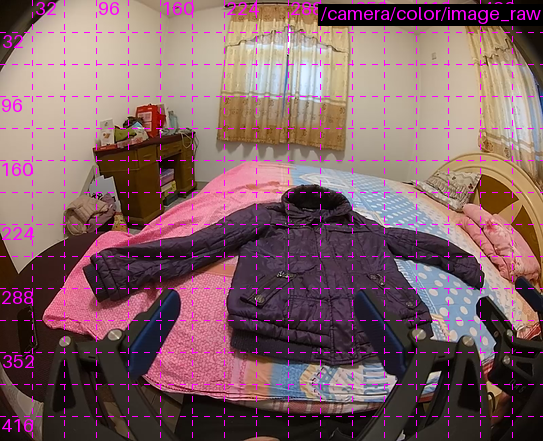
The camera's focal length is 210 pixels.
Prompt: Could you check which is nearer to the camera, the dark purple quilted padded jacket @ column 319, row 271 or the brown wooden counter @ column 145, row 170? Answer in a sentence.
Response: It looks like the dark purple quilted padded jacket is nearer.

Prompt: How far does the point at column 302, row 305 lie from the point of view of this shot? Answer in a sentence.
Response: That's 0.34 meters.

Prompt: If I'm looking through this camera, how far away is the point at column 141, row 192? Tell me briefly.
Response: About 1.48 meters.

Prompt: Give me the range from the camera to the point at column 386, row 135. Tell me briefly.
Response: About 1.87 meters.

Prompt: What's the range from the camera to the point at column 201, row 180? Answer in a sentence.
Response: It's 2.45 meters away.

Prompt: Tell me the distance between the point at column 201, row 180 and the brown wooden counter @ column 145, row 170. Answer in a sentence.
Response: It comes to 1.01 meters.

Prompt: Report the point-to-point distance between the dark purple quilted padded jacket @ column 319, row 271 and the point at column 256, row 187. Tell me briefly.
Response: About 0.59 meters.

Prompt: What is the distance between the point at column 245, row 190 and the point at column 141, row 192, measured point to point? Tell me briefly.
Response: Roughly 1.12 meters in a straight line.

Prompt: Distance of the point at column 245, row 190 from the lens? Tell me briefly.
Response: Roughly 0.87 meters.

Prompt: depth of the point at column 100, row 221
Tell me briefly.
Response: Depth: 1.23 meters.

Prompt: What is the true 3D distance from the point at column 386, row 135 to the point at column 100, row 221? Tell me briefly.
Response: ~2.87 meters

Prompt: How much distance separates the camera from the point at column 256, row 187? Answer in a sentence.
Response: It's about 0.92 meters away.

